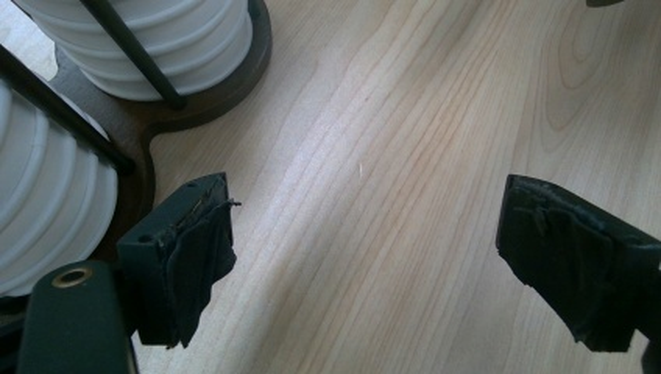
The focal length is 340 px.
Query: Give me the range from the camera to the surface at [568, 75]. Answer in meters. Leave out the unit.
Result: 0.190
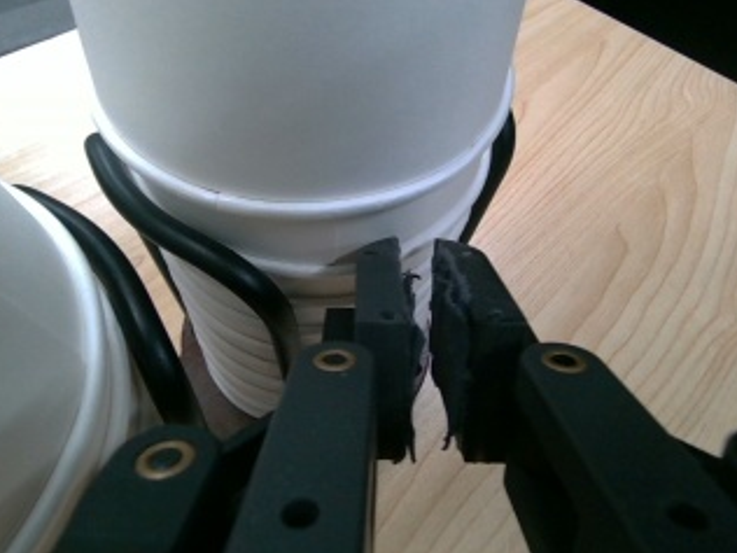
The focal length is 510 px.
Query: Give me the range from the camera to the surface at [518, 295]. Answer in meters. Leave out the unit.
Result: 0.254
